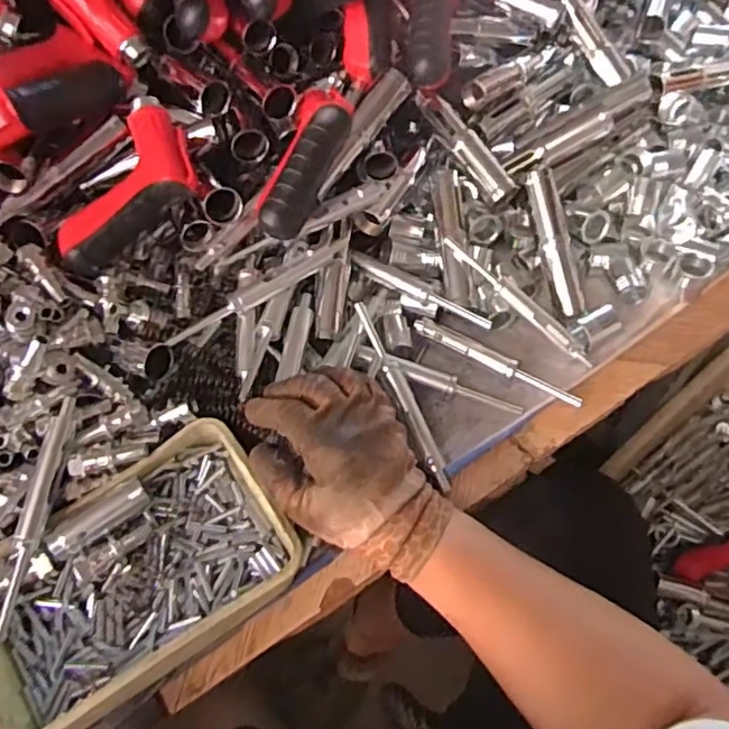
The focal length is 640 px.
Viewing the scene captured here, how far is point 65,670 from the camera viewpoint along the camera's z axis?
0.404 meters

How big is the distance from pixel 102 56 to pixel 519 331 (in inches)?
16.14

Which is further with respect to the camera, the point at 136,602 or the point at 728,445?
the point at 728,445

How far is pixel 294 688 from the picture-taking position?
2.945ft

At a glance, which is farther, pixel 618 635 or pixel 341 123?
pixel 341 123

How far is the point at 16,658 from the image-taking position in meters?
0.409

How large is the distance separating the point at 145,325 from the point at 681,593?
2.431ft

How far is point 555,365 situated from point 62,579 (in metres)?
0.401

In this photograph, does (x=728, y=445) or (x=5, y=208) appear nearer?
(x=5, y=208)

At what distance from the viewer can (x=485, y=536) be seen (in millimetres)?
426

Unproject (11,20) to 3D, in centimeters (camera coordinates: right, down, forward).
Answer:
(-26.3, -25.6, 47.2)

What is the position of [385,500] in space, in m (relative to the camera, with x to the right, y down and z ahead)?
(0.013, 0.087, 0.406)

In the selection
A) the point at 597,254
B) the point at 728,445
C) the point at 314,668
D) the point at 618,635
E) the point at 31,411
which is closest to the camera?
the point at 618,635

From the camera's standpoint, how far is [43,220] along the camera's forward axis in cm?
50.3

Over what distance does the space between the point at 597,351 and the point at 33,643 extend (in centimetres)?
46.6

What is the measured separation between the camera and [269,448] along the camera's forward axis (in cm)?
42.9

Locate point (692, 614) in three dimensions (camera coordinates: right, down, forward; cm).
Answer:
(41.6, 31.6, 81.1)

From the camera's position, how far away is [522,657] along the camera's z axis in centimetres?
40.4

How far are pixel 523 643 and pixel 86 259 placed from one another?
404 millimetres

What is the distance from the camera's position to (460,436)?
1.626 ft

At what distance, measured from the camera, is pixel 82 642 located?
1.370ft

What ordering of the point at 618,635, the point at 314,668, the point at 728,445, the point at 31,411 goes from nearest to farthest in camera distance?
the point at 618,635
the point at 31,411
the point at 314,668
the point at 728,445

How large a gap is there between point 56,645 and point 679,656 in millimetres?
391
